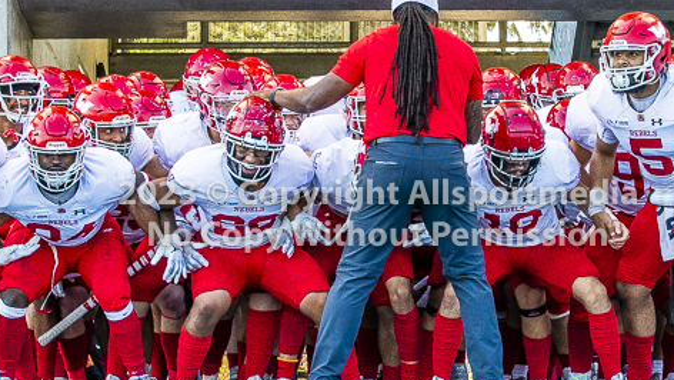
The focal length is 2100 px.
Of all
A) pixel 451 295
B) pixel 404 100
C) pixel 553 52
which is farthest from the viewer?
pixel 553 52

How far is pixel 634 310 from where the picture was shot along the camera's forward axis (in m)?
9.53

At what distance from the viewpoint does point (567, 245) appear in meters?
9.81

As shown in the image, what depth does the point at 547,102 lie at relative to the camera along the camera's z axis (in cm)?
1237

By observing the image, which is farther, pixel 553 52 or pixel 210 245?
pixel 553 52

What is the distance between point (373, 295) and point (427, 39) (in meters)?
2.92

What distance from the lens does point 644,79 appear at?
8685 mm

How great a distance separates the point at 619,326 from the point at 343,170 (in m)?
1.62

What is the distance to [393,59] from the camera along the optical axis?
7413mm

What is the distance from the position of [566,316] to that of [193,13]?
7.34 meters

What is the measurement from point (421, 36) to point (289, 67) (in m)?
16.3

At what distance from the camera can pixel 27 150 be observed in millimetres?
9430

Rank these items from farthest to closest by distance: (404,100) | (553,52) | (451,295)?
(553,52) > (451,295) > (404,100)

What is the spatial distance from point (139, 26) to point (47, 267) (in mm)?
8879

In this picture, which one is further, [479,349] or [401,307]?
[401,307]

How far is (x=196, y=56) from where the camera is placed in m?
12.8

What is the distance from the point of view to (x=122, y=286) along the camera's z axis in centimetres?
968

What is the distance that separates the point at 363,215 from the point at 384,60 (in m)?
0.56

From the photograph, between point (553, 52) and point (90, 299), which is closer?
point (90, 299)

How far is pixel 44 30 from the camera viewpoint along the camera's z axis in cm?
1758

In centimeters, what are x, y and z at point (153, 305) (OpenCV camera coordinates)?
(-95, 59, 1086)

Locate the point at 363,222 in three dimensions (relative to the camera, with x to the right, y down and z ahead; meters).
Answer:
(0.09, 0.11, 7.32)

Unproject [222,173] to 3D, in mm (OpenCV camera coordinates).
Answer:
(-523, -75, 9576)
